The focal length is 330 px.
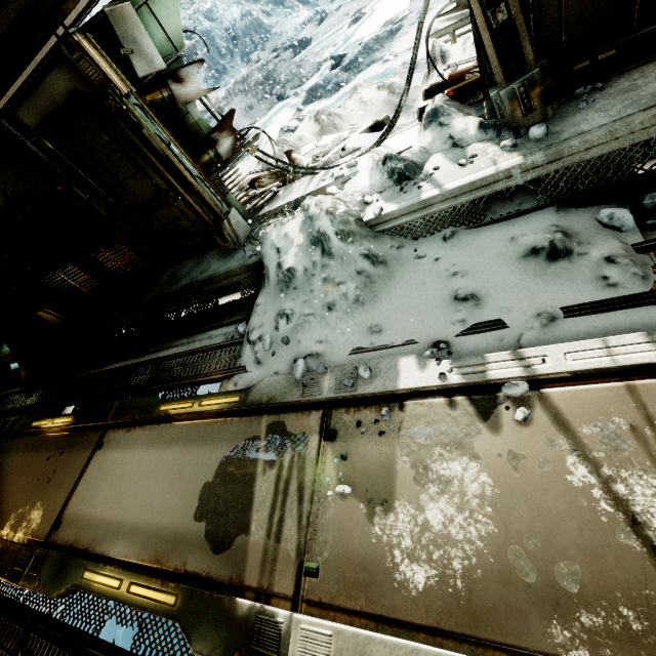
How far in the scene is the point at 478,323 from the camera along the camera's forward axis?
270cm

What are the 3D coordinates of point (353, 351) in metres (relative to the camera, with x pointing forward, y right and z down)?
(3.19, 0.24, 0.22)

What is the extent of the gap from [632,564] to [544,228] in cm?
237

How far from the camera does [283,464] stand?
2867 millimetres

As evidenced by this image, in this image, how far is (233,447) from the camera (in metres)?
3.27

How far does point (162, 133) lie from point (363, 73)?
32.8ft

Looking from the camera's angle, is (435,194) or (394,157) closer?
(435,194)

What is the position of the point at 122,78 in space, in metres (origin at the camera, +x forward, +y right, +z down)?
(3.79, -2.38, -2.88)

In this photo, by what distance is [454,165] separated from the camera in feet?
11.2

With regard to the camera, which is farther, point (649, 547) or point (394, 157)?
point (394, 157)

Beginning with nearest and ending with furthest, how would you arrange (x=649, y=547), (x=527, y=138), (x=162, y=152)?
1. (x=649, y=547)
2. (x=527, y=138)
3. (x=162, y=152)

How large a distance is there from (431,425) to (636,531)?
1148 mm

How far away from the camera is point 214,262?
5016 millimetres

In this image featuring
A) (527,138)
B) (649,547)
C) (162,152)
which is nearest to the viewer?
(649,547)

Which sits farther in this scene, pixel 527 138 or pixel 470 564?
pixel 527 138

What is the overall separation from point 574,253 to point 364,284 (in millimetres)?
1780

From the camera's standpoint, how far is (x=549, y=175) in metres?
3.11

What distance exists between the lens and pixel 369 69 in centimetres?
1100

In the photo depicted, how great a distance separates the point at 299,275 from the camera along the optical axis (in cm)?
380

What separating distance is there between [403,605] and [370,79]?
1323cm

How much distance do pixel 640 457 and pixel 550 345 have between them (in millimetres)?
790

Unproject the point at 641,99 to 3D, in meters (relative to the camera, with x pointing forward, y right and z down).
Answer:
(2.68, 2.55, -1.86)

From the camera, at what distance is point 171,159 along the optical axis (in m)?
4.15
